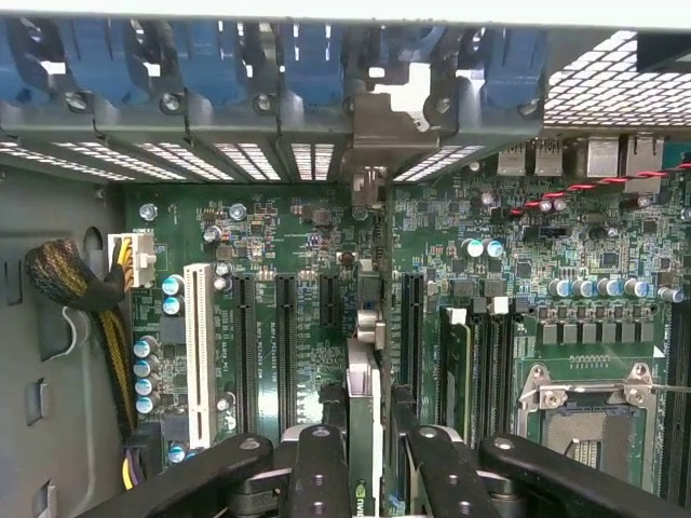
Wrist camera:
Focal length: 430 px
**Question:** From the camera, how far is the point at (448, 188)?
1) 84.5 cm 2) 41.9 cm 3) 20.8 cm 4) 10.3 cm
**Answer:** 3

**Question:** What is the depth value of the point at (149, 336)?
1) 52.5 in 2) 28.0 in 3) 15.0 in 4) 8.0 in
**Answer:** 4

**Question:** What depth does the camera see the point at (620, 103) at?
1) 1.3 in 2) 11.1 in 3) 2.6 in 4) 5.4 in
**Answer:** 4

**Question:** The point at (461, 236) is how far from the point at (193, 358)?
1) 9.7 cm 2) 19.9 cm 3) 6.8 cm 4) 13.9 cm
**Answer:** 4

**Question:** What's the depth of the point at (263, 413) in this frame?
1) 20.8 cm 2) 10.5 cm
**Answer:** 1

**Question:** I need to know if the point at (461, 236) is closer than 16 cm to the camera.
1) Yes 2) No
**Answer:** 2

